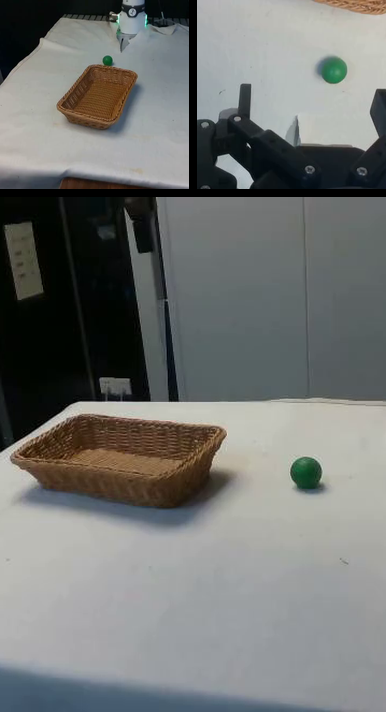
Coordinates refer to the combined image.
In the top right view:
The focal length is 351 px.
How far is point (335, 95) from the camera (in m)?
0.656
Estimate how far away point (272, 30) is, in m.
0.563
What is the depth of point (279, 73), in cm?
62.2
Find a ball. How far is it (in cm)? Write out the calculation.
Position in the image: (333, 70)
Opposite edges: (334, 57), (334, 83)
Size in pixels = 83 - 57 = 26 px
True size ≈ 4.2 cm
Distance from the camera = focal length × true size / size in pixels = 351 × 4.2 / 26 = 56.7 cm
